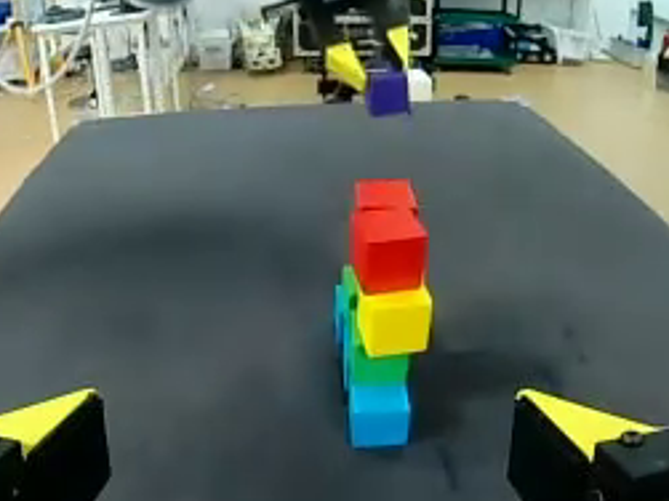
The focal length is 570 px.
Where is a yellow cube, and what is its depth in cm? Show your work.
Pixel: (393, 321)
Opposite edges: (359, 327), (430, 318)
Size in the image = sqrt((430 - 359)^2 + (327 - 318)^2) = 72 px
Actual size: about 3.4 cm
Distance from the camera = focal length * actual size / size in the image = 570 * 3.4 / 72 = 26.9 cm
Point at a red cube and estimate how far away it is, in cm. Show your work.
Pixel: (393, 246)
Opposite edges: (390, 209), (390, 291)
Size in the image = 291 - 209 = 82 px
Actual size: about 3.9 cm
Distance from the camera = focal length * actual size / size in the image = 570 * 3.9 / 82 = 27.1 cm
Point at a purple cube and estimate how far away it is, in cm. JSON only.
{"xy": [385, 94], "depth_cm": 42.6}
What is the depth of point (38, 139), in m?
2.807
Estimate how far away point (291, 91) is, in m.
3.501
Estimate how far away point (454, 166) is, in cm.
61.9
